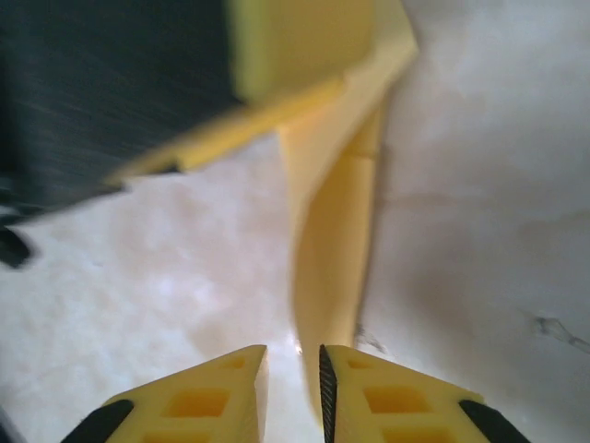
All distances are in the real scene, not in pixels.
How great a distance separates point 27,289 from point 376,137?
12.35 inches

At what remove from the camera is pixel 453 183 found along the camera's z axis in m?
0.105

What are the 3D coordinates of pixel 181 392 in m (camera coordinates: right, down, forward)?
(-0.022, 0.032, 0.069)

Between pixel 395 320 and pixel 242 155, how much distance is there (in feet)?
0.291

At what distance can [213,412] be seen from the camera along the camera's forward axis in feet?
0.232

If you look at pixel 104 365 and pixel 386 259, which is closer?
pixel 386 259

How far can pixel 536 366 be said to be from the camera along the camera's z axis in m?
0.094

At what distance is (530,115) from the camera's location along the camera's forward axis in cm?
9.4

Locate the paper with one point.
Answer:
(336, 231)

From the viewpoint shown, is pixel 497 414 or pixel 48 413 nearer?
pixel 497 414

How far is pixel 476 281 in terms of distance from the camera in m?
0.102

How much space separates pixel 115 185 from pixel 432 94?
0.091 metres

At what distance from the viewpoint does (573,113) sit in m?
0.089

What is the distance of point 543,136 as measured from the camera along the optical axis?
0.092 meters

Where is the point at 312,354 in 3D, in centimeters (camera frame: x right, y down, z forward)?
(0.6, 4.8, 13.3)

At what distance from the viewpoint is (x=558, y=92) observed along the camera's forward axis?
0.297 ft

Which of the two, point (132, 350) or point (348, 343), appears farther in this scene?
point (132, 350)

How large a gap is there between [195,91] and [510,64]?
3.44 inches
